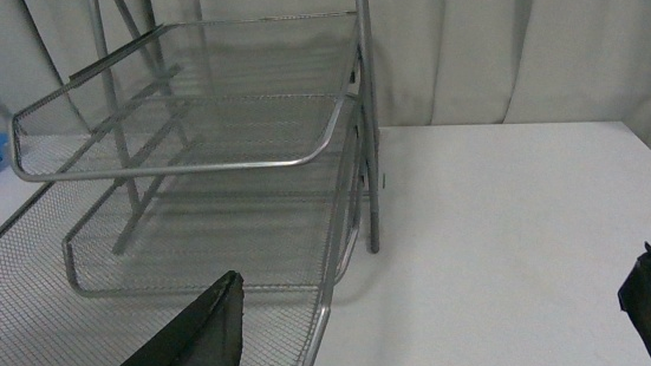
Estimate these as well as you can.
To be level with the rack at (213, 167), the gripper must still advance 21.3 cm.
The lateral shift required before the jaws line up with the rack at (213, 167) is 12.6 cm left.
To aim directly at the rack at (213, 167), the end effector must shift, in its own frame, down.
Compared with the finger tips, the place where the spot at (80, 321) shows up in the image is lower.
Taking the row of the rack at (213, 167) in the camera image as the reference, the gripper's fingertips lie below it.
